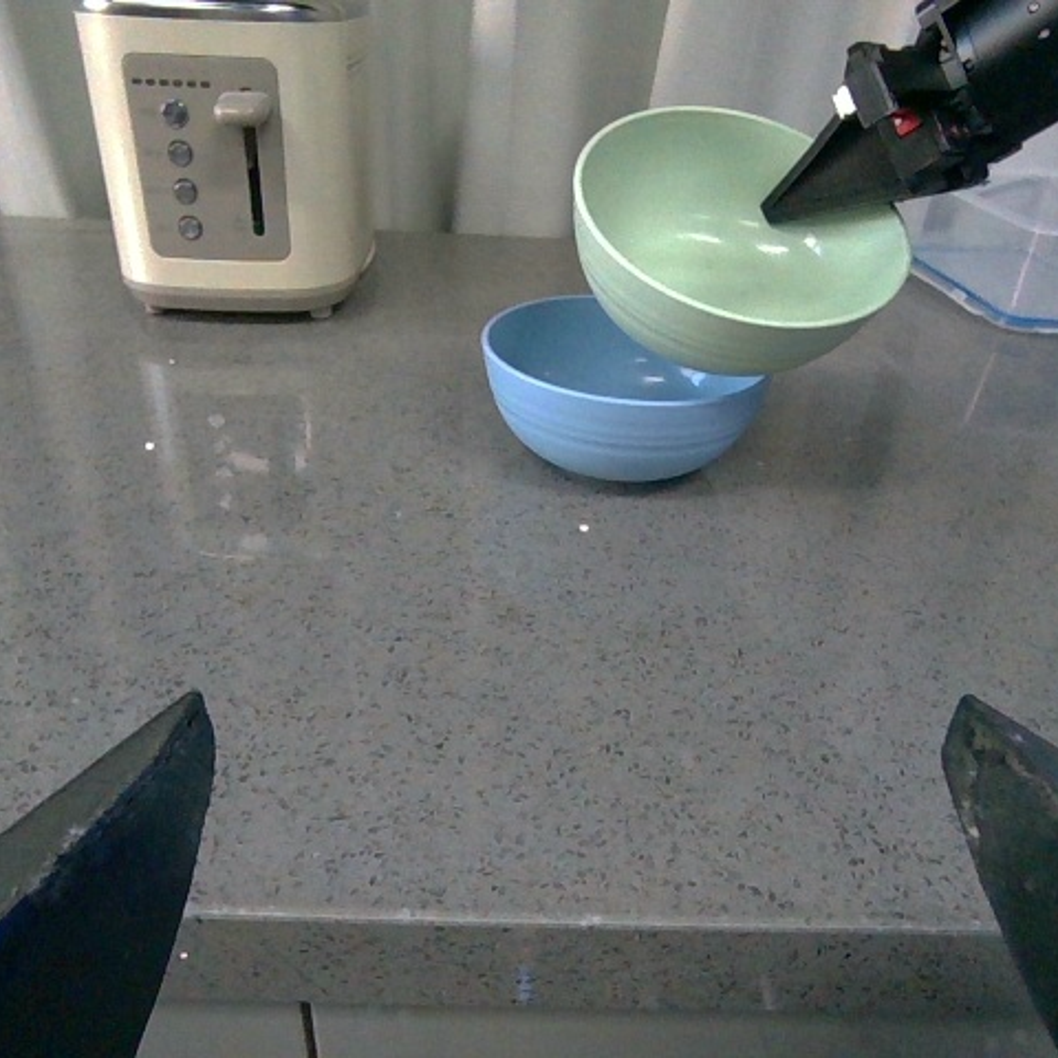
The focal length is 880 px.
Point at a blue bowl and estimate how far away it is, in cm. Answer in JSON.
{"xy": [613, 413], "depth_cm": 35.5}
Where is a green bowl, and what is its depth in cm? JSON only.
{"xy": [821, 285], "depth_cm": 39.8}
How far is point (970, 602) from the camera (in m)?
0.346
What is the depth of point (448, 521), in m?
0.379
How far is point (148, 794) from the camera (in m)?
0.083
